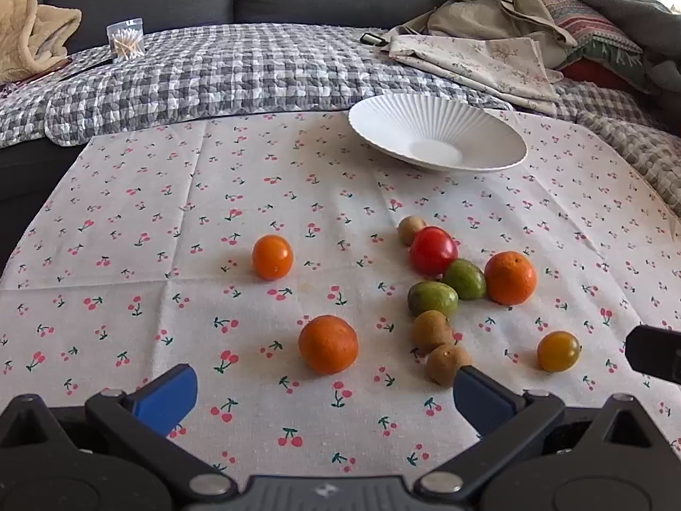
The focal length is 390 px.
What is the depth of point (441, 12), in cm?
76.0
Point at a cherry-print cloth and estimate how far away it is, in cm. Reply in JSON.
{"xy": [129, 248], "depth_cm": 31.8}
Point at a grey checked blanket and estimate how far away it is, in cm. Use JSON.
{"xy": [236, 74], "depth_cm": 50.9}
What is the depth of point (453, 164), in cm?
42.8
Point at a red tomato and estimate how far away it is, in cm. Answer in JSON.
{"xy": [432, 250], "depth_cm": 29.2}
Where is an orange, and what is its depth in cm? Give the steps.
Pixel: (329, 345)
Edges: (312, 320), (345, 370)
Apparent size = √((345 − 312)² + (370 − 320)²) = 60 px
Physical size ≈ 3.6 cm
Depth = focal length × physical size ÷ apparent size = 390 × 3.6 ÷ 60 = 23.4 cm
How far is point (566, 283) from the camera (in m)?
0.297
